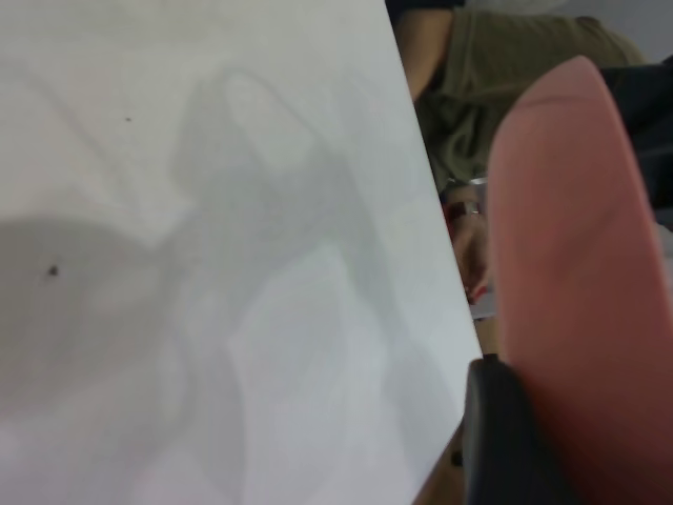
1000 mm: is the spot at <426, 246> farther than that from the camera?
No
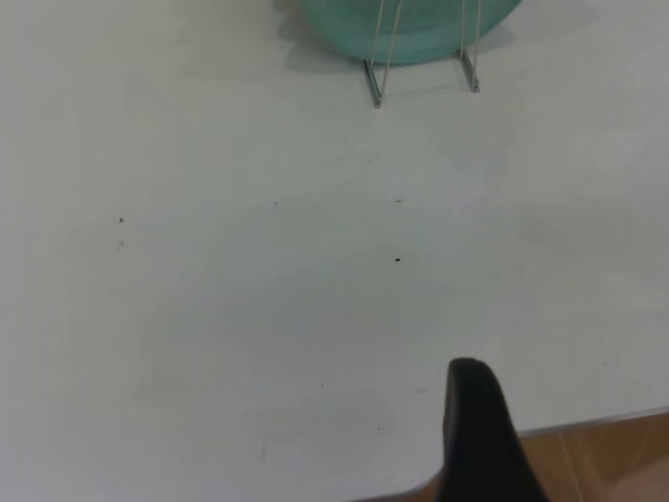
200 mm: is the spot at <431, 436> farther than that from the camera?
Yes
